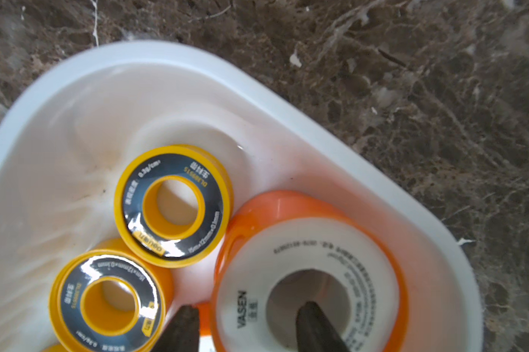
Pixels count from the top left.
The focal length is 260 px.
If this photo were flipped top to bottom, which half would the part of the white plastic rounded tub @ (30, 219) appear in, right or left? left
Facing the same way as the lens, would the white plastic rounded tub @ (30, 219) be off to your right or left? left
